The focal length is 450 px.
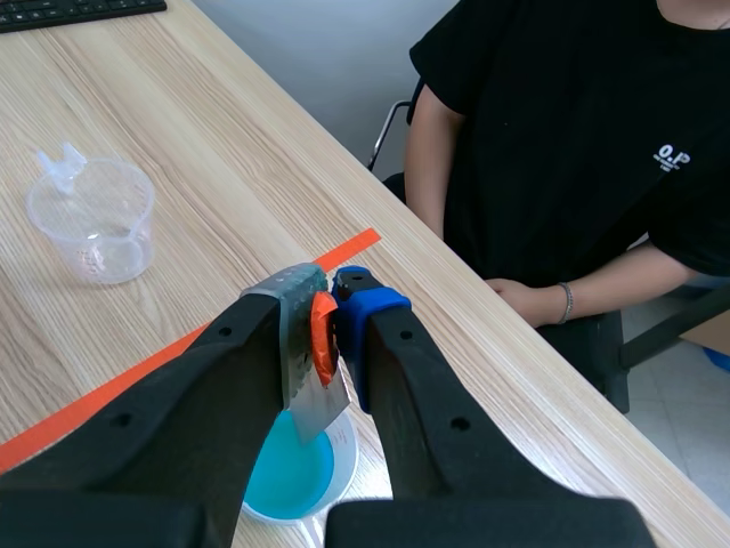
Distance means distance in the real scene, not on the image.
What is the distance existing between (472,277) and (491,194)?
0.602 feet

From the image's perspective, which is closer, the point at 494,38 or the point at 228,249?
the point at 228,249

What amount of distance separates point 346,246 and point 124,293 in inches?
9.15

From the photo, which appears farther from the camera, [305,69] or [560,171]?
[305,69]

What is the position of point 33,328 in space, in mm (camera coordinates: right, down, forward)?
(-295, 49, 385)

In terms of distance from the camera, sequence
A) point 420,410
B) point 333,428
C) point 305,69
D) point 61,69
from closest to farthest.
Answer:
point 420,410 < point 333,428 < point 61,69 < point 305,69

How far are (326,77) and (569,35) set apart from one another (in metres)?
0.519

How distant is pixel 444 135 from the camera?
71.6 centimetres

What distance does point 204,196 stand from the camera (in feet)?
1.659

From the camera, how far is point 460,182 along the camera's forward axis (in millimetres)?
709

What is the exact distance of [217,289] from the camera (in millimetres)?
448

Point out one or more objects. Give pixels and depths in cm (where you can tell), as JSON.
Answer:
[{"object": "strip", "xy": [314, 394]}, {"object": "keyboard", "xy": [69, 10]}, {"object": "blue cup", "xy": [293, 477], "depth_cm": 35.9}]

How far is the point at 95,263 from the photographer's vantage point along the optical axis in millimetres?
391

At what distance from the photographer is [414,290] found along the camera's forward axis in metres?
0.507

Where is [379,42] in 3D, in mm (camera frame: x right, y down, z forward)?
(15, -447, 867)

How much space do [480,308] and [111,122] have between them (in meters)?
0.492

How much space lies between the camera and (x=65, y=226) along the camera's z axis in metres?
0.414

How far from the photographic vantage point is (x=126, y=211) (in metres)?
0.458
